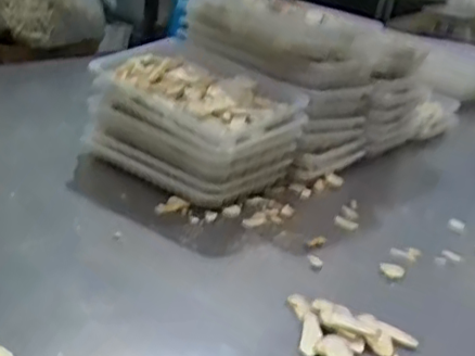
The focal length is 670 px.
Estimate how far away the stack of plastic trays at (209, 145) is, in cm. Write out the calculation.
Edge pixels: (89, 67), (295, 151)
True span ≈ 28.1 cm
Span in pixels = √((295 − 89)² + (151 − 67)²) = 222 px
Distance = focal length × true span ÷ span in pixels = 670 × 28.1 ÷ 222 = 84.8 cm
